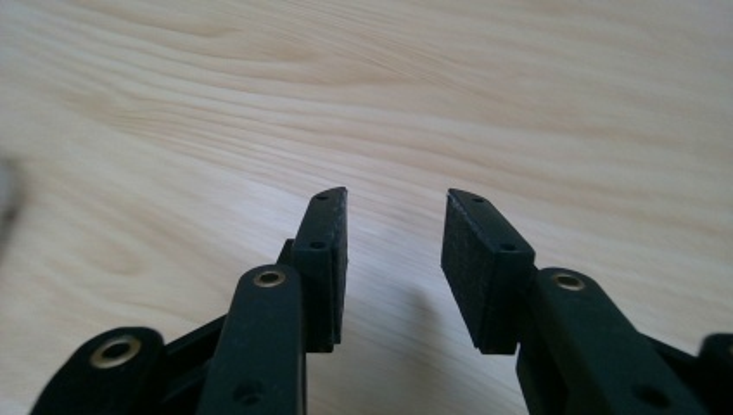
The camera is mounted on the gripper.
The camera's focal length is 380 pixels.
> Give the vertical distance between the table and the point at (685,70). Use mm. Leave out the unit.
0
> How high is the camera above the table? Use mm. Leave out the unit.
116
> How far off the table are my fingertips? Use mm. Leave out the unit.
19
